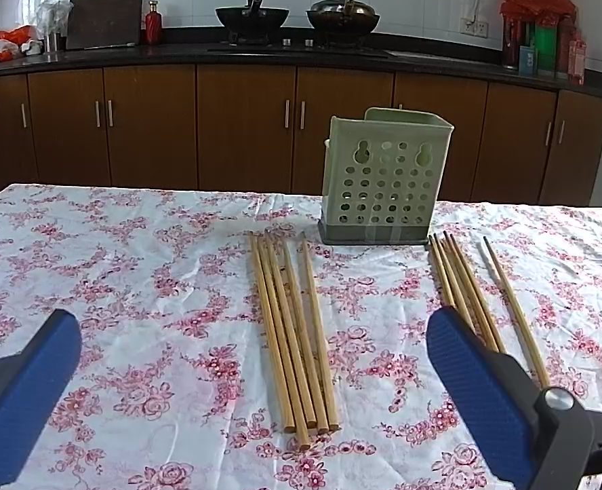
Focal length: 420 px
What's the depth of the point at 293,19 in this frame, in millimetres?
1828 millimetres
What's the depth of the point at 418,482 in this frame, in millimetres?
215 millimetres
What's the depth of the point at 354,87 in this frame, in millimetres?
1478 millimetres
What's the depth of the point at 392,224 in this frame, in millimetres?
463 millimetres
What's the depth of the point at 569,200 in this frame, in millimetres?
1748 millimetres
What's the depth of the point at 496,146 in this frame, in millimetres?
1611 millimetres
